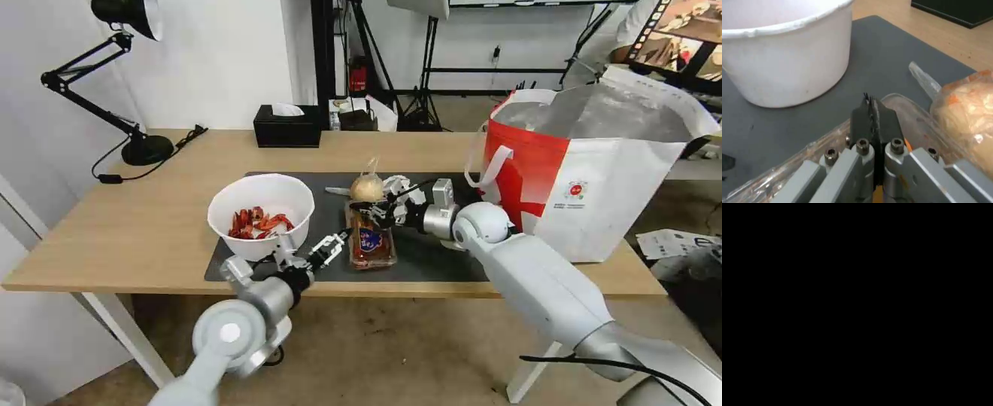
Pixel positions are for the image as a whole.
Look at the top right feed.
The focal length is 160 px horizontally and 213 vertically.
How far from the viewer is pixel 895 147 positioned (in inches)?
3.59

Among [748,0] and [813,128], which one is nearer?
[813,128]

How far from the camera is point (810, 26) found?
6.83 inches

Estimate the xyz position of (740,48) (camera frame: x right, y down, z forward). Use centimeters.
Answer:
(-12.5, -4.2, 16.6)

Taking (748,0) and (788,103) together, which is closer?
(788,103)

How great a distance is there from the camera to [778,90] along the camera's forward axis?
0.206 metres

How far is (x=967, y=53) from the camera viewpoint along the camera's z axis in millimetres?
296

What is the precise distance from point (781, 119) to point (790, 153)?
5.3 centimetres

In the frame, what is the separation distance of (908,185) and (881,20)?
1.287 feet

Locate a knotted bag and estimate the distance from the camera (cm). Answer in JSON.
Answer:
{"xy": [978, 118], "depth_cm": 13.7}

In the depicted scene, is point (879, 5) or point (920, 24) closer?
point (920, 24)

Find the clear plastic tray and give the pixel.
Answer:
(798, 163)

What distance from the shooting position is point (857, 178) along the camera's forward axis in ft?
0.267

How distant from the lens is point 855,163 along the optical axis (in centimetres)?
7.8

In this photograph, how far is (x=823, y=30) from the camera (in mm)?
187

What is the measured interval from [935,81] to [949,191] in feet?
0.636

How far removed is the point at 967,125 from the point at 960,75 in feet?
0.452

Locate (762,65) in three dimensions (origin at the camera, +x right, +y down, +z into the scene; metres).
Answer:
(-0.110, -0.031, 0.180)

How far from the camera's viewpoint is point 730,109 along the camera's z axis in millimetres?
240
